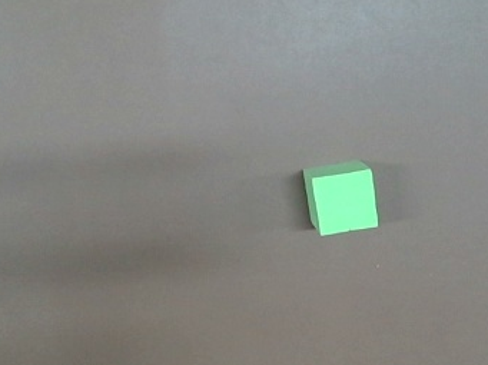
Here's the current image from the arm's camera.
**Question:** Let's figure out how wide the green cube is. I need it in mm. Return JSON.
**Answer:** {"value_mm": 65}

**Question:** Quick one: depth of the green cube, in mm? Return JSON.
**Answer:** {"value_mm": 542}

